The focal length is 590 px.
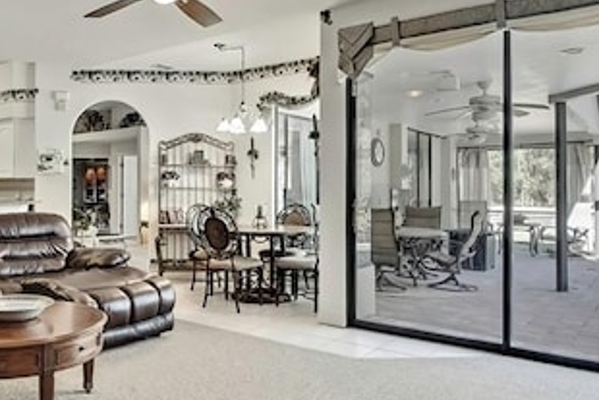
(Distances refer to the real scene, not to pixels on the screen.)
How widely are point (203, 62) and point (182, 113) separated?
2.55ft

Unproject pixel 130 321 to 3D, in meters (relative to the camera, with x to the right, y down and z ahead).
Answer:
(-1.26, 0.90, 4.26)

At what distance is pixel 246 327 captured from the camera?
5164 mm

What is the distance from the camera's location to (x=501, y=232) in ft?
16.7

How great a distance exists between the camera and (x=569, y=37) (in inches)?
187

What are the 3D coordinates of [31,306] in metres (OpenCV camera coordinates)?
(-1.40, 0.56, 2.92)

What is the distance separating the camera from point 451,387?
3.83 metres

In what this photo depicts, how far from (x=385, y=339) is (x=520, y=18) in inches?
101

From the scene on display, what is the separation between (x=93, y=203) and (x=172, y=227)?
351cm

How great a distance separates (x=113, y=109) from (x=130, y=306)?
6.08 metres

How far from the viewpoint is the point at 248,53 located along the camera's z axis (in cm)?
738

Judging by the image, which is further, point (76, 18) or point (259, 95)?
point (259, 95)

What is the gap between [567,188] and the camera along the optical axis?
18.0 feet

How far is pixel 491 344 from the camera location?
15.6 feet

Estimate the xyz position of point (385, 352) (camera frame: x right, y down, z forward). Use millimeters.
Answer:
(576, 1099, 4566)

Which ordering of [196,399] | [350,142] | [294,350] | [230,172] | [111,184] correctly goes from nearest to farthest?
[196,399] < [294,350] < [350,142] < [230,172] < [111,184]

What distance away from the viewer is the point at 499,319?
18.0ft

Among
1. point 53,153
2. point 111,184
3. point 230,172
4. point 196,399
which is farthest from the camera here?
point 111,184

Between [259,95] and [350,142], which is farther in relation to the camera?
[259,95]

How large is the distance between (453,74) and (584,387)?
2656 millimetres

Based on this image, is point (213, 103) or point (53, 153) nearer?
point (53, 153)

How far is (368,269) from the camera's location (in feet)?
18.3

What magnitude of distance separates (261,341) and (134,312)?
104 cm
